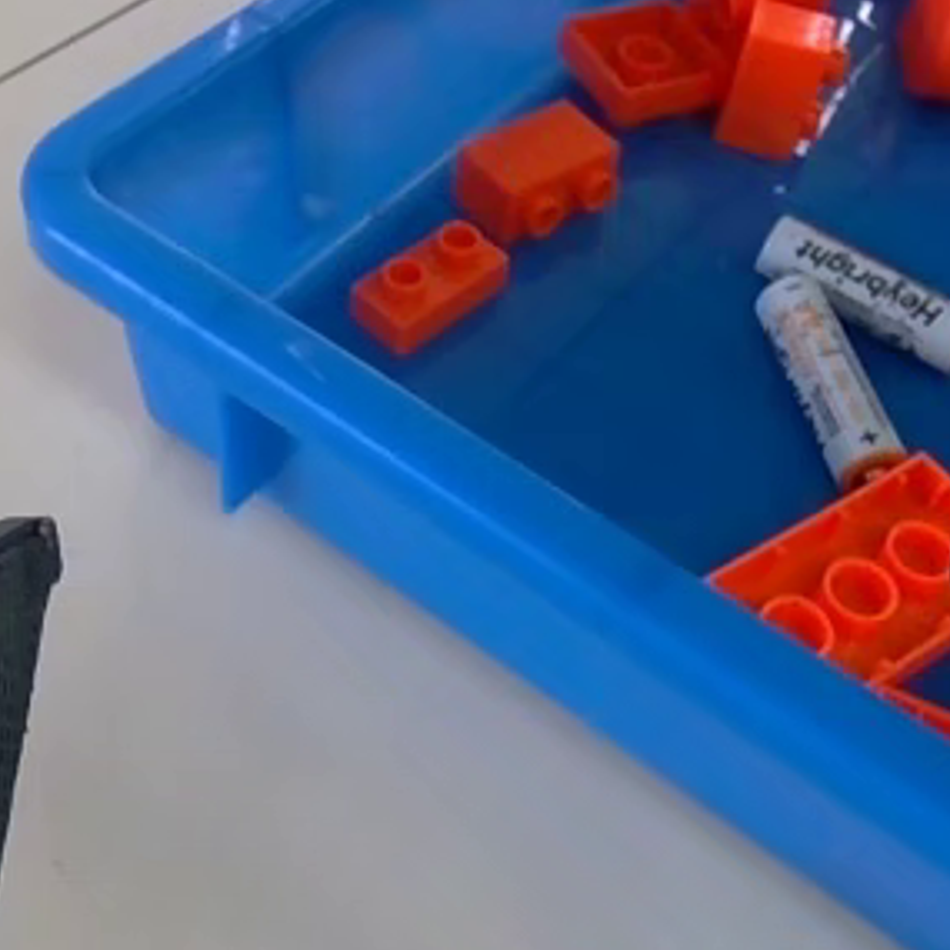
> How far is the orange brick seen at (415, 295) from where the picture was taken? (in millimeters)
The camera is 245 millimeters from the orange brick seen at (415, 295).
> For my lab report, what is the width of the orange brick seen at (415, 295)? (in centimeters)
Probably around 1.6 centimeters.
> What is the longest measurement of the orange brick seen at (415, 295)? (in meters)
Somewhere around 0.030 meters.
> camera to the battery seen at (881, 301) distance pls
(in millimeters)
The battery seen at (881, 301) sits about 254 millimeters away.
